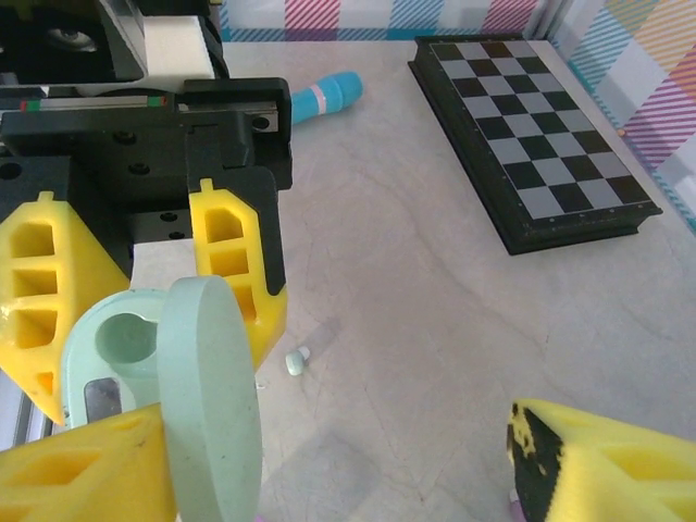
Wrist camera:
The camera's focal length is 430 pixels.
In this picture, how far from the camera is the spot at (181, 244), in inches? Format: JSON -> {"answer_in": 17.2}
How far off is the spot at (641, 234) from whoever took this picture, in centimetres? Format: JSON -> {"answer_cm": 51.6}
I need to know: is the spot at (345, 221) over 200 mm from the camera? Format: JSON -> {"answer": true}
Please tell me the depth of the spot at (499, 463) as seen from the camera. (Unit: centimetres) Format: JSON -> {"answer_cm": 35.7}
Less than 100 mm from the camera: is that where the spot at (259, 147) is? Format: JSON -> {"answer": false}
